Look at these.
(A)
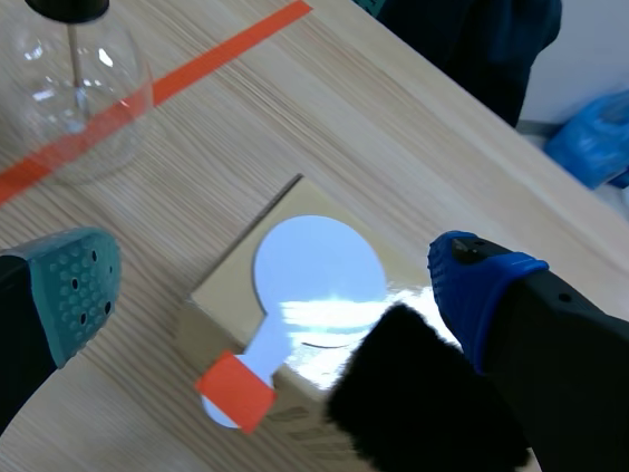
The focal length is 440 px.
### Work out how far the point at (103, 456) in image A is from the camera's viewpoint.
Its depth is about 24 cm.

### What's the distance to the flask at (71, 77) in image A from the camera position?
Close to 24 cm.

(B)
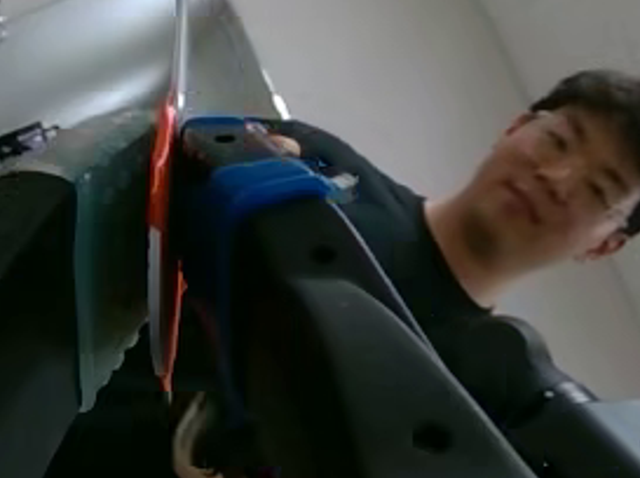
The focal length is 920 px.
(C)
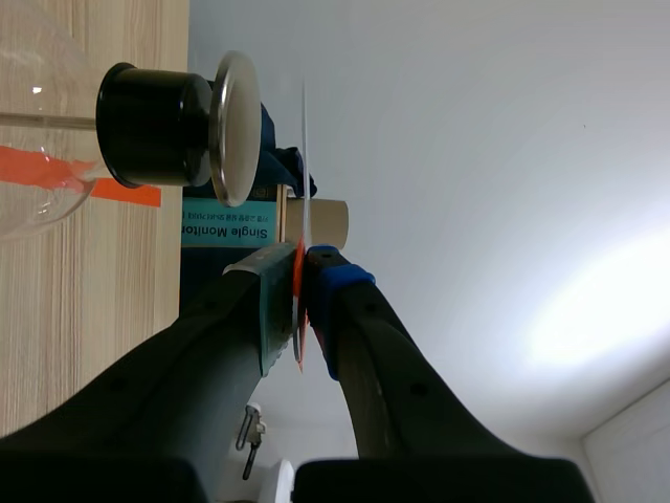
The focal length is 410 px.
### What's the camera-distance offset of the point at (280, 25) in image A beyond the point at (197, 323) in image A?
Around 25 cm deeper.

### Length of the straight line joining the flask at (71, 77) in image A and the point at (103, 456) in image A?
Somewhere around 22 cm.

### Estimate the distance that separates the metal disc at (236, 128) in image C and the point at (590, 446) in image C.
About 297 cm, straight-line.

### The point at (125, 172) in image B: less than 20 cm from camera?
yes

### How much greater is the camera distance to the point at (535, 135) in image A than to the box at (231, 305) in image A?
Looks like 160 cm.

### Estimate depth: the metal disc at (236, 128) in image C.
That's 13 cm.

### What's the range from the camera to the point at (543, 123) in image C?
Around 104 cm.

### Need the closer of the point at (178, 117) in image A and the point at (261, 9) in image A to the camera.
The point at (178, 117) in image A is nearer the lens.

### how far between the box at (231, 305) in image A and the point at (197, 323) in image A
~2 cm

